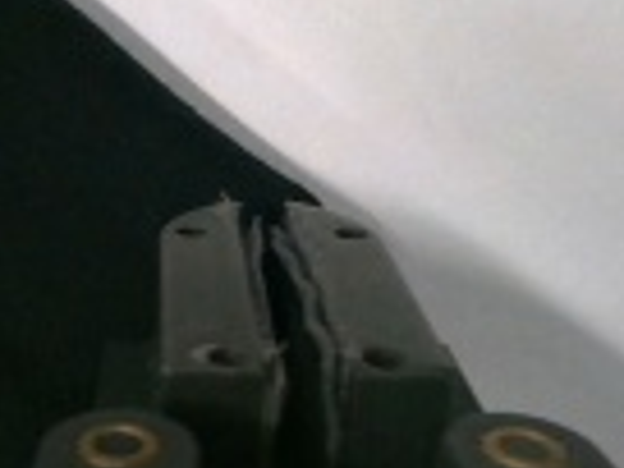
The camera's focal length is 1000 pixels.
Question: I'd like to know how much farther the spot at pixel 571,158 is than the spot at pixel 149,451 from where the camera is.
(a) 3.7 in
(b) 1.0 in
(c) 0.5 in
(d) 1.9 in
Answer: d

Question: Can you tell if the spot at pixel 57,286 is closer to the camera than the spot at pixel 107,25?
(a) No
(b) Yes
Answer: b

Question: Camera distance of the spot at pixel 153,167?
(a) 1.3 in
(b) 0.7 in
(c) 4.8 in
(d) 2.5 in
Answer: c

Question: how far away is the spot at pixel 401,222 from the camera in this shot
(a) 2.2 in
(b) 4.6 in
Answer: b

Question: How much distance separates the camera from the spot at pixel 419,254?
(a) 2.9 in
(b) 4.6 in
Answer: b

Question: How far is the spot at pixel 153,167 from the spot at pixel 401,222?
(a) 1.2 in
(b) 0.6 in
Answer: a

